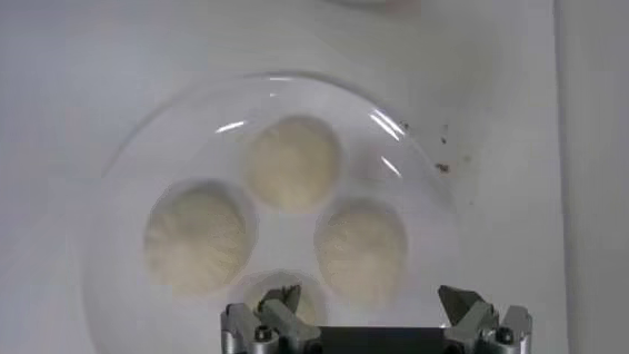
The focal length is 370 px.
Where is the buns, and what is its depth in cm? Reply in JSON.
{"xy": [292, 164], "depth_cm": 33.3}
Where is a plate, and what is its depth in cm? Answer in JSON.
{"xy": [128, 199], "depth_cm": 28.9}
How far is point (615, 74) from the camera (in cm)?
40.4
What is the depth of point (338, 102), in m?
0.34
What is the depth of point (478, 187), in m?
0.38
